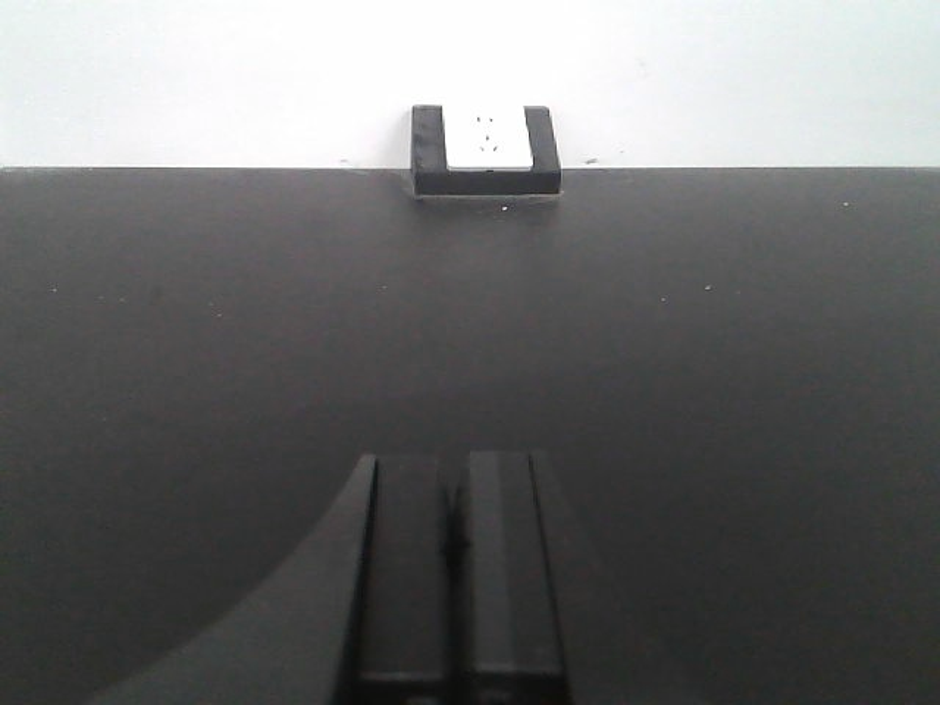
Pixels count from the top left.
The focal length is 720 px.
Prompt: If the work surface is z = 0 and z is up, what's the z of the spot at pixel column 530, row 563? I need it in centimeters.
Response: It's 16.8 cm up.

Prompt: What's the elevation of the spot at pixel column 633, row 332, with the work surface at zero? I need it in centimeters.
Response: Its height is 0.0 cm.

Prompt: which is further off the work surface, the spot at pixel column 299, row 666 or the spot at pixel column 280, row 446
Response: The spot at pixel column 299, row 666 is higher.

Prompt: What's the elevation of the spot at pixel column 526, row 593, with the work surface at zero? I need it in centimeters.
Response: Its height is 16.9 cm.

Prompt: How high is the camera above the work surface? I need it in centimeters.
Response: The camera is at 23.8 cm.

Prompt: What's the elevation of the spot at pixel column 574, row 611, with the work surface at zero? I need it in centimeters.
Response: Its height is 17.0 cm.

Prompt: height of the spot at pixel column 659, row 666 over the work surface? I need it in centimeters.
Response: Its height is 17.3 cm.

